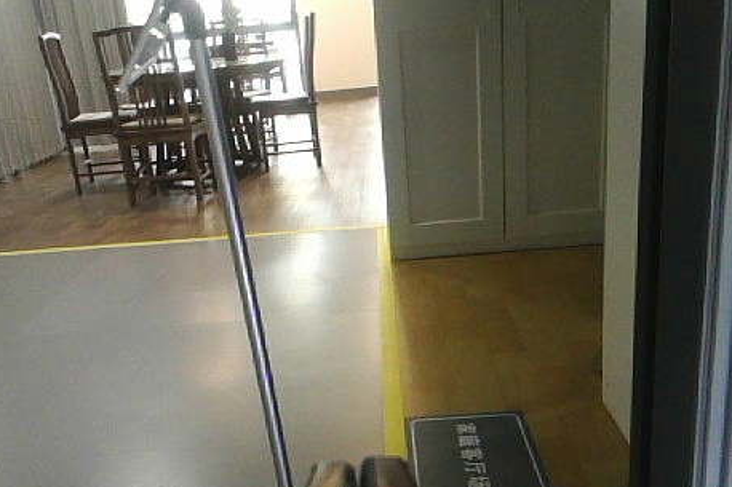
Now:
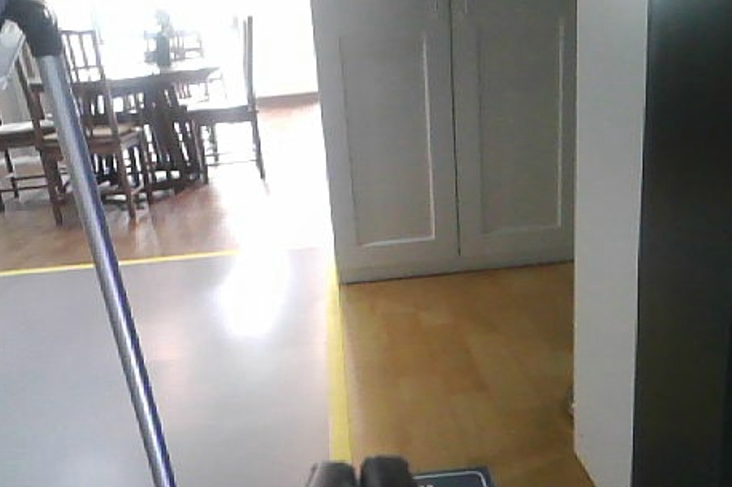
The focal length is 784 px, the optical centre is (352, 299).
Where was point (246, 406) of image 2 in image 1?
[309, 359]
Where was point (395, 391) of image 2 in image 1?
[442, 350]
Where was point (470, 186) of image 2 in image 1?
[516, 171]
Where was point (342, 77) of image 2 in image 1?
[400, 69]
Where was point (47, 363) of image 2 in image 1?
[131, 321]
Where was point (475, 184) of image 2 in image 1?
[521, 169]
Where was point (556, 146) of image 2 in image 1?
[599, 134]
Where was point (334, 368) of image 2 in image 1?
[387, 329]
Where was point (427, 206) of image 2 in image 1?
[476, 189]
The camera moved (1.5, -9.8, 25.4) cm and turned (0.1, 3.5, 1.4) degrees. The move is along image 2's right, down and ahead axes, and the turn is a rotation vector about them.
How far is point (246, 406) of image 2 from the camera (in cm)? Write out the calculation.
Same point in image 1: (309, 359)
Lens distortion: small
With the camera's turn undone = (309, 359) rotated by (-0.1, -3.5, -1.4) degrees = (262, 362)
Shift in y = 362 - 406 = -44 px
Pixels from centre = 362 - 299 = 63 px
Depth = (focal length * move down - pixels from centre * move ahead) / shift = (784 * (-9.8) - 63 * 25.4) / (-44) = (-7683.2 - 1600.2) / (-44) = -9283.4 / (-44) = 211.0 cm
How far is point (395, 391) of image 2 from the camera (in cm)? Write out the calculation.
Same point in image 1: (442, 350)
Lens distortion: small
With the camera's turn undone = (442, 350) rotated by (-0.1, -3.5, -1.4) degrees = (395, 349)
Shift in y = 349 - 391 = -42 px
Pixels from centre = 349 - 299 = 50 px
Depth = (focal length * move down - pixels from centre * move ahead) / shift = (784 * (-9.8) - 50 * 25.4) / (-42) = (-7683.2 - 1270) / (-42) = -8953.2 / (-42) = 213.2 cm
